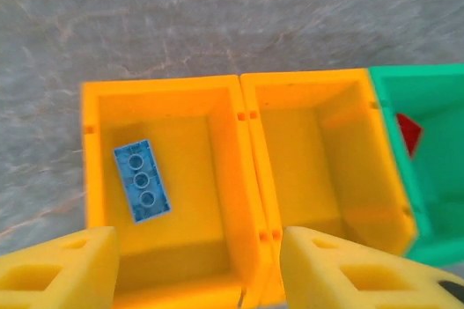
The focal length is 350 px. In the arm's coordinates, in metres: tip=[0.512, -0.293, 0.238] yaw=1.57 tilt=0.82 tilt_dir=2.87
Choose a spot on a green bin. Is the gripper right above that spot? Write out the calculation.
Green bin: pixel (445, 193)
Going straight down, the gripper lands at: (135, 236)
Error right in the image ≈ 0.318 m
Error up in the image ≈ 0.038 m
Image right, in the arm's axes = (cos(yaw), sin(yaw)) = (cos(1.57), sin(1.57)) = (0.001, 1.000)
Image up, in the arm's axes = (-sin(yaw), cos(yaw)) = (-1.000, 0.001)
Move = error right × image right + error up × image up = 0.318 × (0.001, 1.000) + 0.038 × (-1.000, 0.001) = (-0.038, 0.318) m
Target = tip + move = (0.512, -0.293) + (-0.038, 0.318) = (0.474, 0.025) m
Length of the move = √((-0.038)² + 0.318²) = 0.320 m
Lined up (within 0.02 m)? 0.320 ≥ 0.02, so no
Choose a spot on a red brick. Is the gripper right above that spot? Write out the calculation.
Red brick: pixel (408, 133)
Going straight down, the gripper lands at: (135, 236)
Error right in the image ≈ 0.276 m
Error up in the image ≈ 0.097 m
Image right, in the arm's axes = (cos(yaw), sin(yaw)) = (cos(1.57), sin(1.57)) = (0.001, 1.000)
Image up, in the arm's axes = (-sin(yaw), cos(yaw)) = (-1.000, 0.001)
Move = error right × image right + error up × image up = 0.276 × (0.001, 1.000) + 0.097 × (-1.000, 0.001) = (-0.097, 0.276) m
Target = tip + move = (0.512, -0.293) + (-0.097, 0.276) = (0.415, -0.017) m
Length of the move = √((-0.097)² + 0.276²) = 0.293 m
Lined up (within 0.02 m)? 0.293 ≥ 0.02, so no
